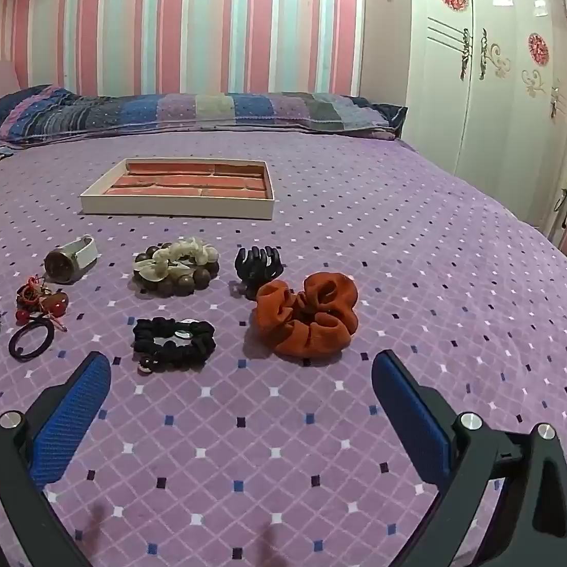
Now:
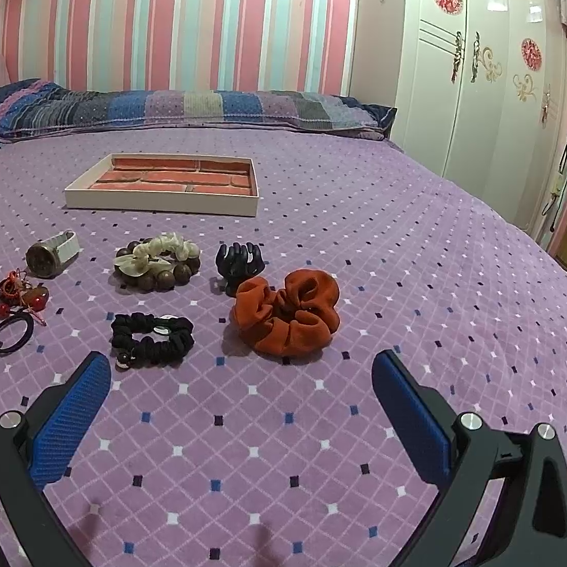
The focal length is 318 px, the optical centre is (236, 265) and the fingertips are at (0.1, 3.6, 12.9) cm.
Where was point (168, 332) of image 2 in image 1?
[190, 336]
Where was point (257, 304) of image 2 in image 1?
[277, 307]
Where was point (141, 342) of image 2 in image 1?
[164, 346]
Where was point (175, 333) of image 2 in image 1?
[197, 337]
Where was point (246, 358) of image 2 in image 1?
[267, 360]
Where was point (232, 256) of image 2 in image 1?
[251, 259]
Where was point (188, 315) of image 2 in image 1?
[209, 319]
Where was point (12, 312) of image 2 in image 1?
[31, 318]
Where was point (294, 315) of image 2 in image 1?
[313, 317]
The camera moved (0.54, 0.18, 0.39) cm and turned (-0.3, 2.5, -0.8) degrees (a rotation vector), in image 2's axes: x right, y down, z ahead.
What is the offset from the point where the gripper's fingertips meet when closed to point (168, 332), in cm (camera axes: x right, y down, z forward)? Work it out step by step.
In image 1: (190, 336)
Lens distortion: small
Corrected for the turn = (190, 336) rotated by (0.3, -2.5, 0.8) degrees = (175, 334)
Parallax in x = 175 - 168 = 7 px, too small to triangulate
Depth ≈ 26.5 cm
Right of the camera ≈ -5.9 cm
Down from the camera ≈ 5.8 cm
Offset = (right, down, depth) - fingertips = (-5.9, 5.8, 26.5) - (0.1, 3.6, 12.9) = (-6.0, 2.2, 13.6) cm
Between the fingers? no
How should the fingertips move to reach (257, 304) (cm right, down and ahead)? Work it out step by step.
In image 1: (277, 307)
Lens distortion: small
Corrected for the turn = (277, 307) rotated by (0.3, -2.5, 0.8) degrees = (262, 306)
Parallax in x = 262 - 257 = 5 px, too small to triangulate
Depth ≈ 24.1 cm
Right of the camera = (x - centre x) * depth / focal length = (257 - 236) * 24.1 / 318 = 1.6 cm
Down from the camera = (y - centre y) * depth / focal length = (304 - 265) * 24.1 / 318 = 3.0 cm
Offset = (right, down, depth) - fingertips = (1.6, 3.0, 24.1) - (0.1, 3.6, 12.9) = (1.5, -0.6, 11.2) cm
Between the fingers? no
